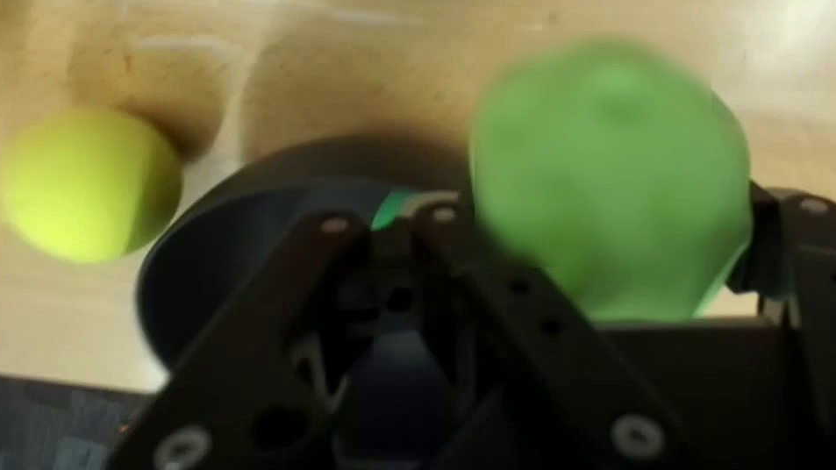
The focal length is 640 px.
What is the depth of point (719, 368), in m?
0.086
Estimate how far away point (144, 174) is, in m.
0.238
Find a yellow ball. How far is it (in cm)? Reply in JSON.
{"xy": [89, 181], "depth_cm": 22.9}
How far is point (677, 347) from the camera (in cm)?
8.9
